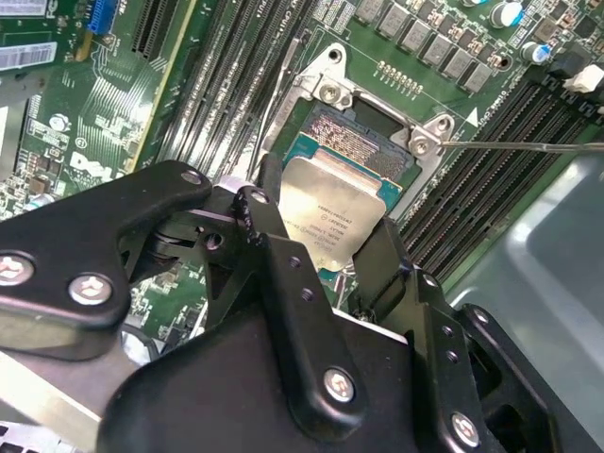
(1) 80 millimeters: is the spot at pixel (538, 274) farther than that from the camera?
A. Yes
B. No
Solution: A
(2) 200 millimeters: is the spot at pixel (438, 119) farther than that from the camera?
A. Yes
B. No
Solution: B
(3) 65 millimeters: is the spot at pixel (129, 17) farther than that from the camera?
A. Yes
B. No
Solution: A
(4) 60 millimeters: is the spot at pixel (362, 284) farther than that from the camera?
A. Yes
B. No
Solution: A
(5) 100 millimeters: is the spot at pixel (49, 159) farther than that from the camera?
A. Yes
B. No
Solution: A
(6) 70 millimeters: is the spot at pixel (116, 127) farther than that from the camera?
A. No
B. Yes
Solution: B
